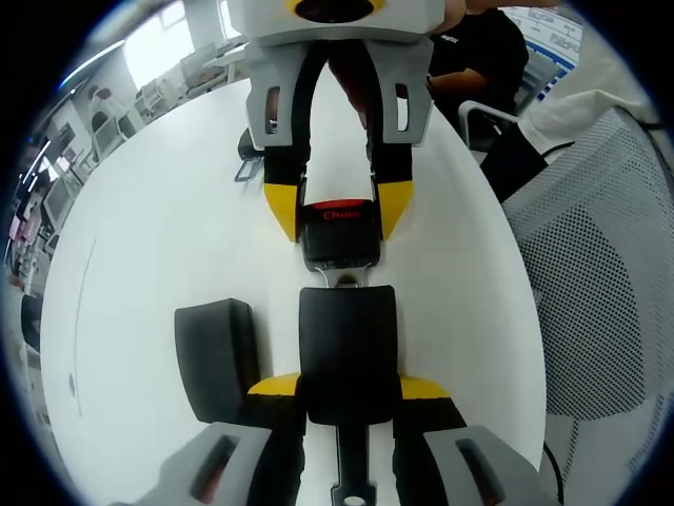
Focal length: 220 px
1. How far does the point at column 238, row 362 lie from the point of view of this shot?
Estimated at 10.2 cm.
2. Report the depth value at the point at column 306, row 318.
I'd estimate 10.4 cm.
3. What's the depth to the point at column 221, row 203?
Estimated at 17.5 cm.
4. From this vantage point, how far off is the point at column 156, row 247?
Estimated at 15.9 cm.
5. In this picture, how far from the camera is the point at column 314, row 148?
The camera is 20.1 cm from the point at column 314, row 148.
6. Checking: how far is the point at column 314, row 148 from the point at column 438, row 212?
My estimate is 13.6 cm.
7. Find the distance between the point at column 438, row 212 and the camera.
The camera is 16.7 cm from the point at column 438, row 212.
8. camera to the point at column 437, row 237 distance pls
It's roughly 15.7 cm from the lens.
